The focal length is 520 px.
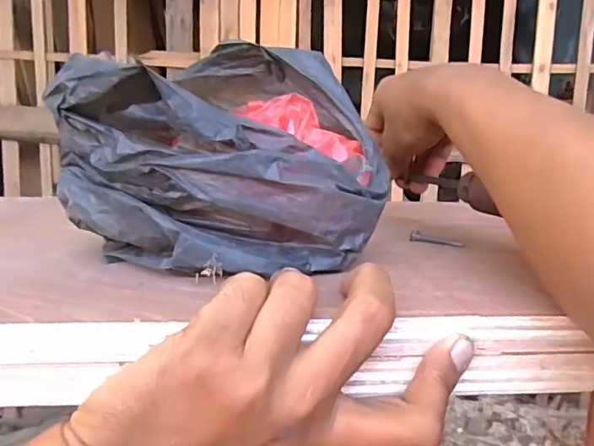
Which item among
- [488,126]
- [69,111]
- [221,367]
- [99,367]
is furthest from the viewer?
[488,126]

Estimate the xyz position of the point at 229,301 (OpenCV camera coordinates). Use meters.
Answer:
(-0.025, 0.030, 0.198)

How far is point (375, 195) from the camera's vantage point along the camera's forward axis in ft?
0.929

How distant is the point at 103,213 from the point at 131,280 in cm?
3.9

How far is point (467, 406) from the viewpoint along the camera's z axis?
6.487 feet

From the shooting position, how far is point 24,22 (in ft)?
6.245

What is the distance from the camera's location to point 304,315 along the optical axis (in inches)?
8.05

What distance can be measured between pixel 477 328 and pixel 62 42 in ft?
6.872

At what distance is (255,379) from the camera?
184mm

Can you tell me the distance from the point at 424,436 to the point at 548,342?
7.6 cm

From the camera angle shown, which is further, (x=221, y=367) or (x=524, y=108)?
(x=524, y=108)

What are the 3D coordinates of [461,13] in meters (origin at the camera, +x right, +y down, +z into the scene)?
(0.554, -0.705, 1.768)

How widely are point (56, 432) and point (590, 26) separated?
2042mm

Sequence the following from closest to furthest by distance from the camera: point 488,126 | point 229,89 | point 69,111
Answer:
1. point 69,111
2. point 488,126
3. point 229,89

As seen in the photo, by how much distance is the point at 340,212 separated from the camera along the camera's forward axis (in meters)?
0.259

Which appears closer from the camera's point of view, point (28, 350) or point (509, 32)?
point (28, 350)

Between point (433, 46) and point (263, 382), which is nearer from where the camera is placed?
point (263, 382)

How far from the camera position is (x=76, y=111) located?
0.832 ft

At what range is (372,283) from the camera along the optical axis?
212 millimetres

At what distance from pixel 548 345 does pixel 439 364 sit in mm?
55

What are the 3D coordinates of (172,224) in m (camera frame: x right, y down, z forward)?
(-0.059, 0.001, 0.248)

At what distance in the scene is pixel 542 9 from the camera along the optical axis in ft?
5.722

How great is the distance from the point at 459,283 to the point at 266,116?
0.144 m
